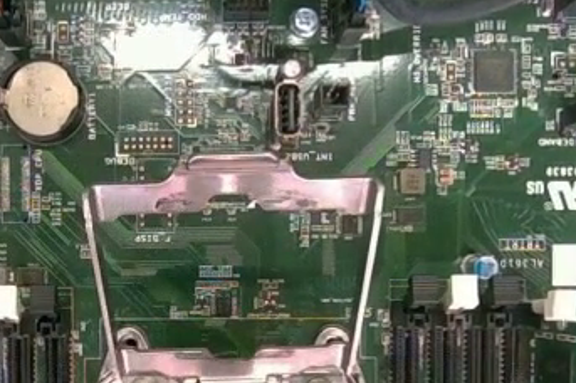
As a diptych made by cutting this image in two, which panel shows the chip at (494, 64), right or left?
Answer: right
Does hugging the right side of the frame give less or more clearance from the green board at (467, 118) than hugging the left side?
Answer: less
